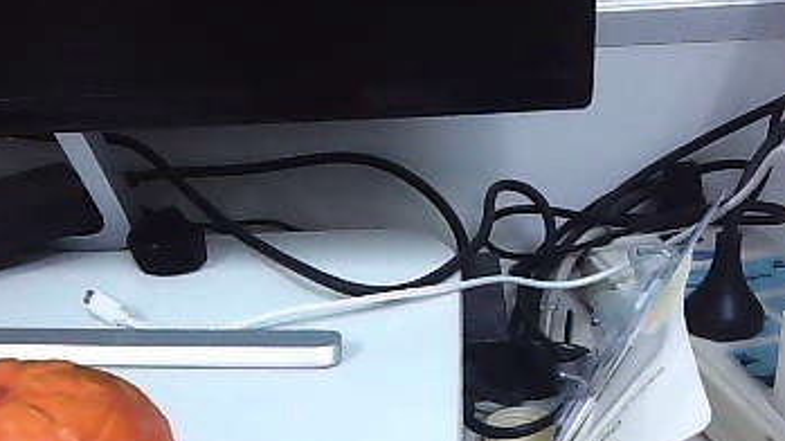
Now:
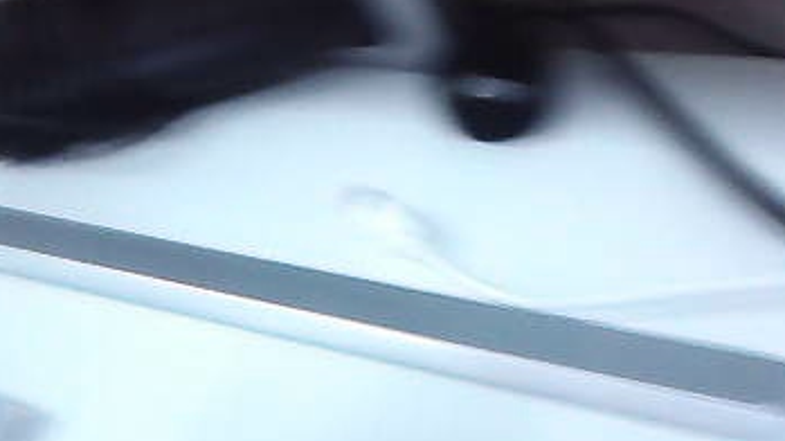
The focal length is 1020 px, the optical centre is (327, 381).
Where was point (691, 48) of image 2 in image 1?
[280, 229]
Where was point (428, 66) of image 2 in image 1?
[123, 240]
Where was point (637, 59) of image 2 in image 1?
[245, 233]
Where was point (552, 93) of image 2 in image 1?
[200, 249]
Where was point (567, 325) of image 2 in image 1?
[214, 334]
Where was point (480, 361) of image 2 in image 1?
[166, 354]
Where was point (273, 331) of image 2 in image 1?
hidden
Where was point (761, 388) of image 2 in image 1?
[313, 341]
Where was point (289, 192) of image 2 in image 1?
[39, 305]
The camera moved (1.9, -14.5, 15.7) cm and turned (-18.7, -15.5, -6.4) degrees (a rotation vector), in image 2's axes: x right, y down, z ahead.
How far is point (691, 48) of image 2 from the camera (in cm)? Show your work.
Match in image 1: (280, 229)
Lens distortion: small
Without the rotation = (280, 229) rotated by (18.7, 15.5, 6.4) degrees = (614, -143)
Parallax in y = -143 - 48 = -191 px
Pixels from centre = -143 - 381 = -524 px
Depth = (focal length * move down - pixels from centre * move ahead) / parallax = (1020 * (-14.5) - (-524) * 15.7) / (-191) = (-14790 - (-8226.8)) / (-191) = -6563.2 / (-191) = 34.4 cm
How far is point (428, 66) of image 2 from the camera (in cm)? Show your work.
Match in image 1: (123, 240)
Lens distortion: small
Without the rotation = (123, 240) rotated by (18.7, 15.5, 6.4) degrees = (435, -134)
Parallax in y = -134 - 66 = -200 px
Pixels from centre = -134 - 381 = -515 px
Depth = (focal length * move down - pixels from centre * move ahead) / parallax = (1020 * (-14.5) - (-515) * 15.7) / (-200) = (-14790 - (-8085.5)) / (-200) = -6704.5 / (-200) = 33.5 cm
